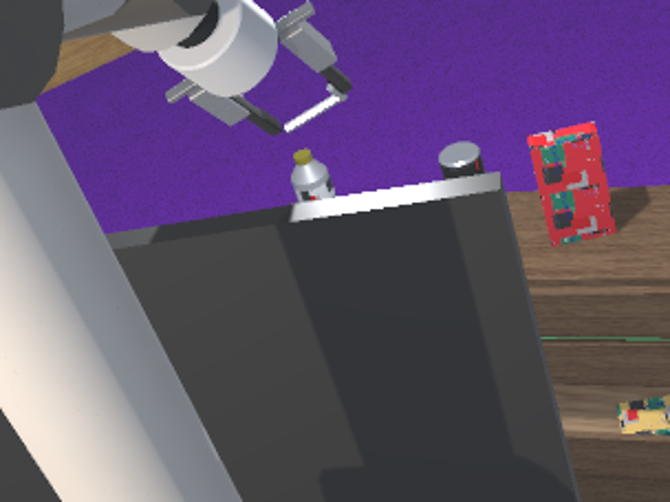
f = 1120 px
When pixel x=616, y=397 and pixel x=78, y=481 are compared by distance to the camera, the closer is pixel x=78, y=481.
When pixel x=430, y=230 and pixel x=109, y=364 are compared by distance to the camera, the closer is pixel x=109, y=364.
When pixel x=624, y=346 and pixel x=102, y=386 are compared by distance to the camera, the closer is pixel x=102, y=386.
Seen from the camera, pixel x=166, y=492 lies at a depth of 22 inches.
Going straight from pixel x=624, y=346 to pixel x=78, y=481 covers 49 inches.
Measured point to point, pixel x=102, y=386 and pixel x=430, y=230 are 11 inches apart.
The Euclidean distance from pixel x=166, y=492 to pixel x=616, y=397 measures 54 inches.
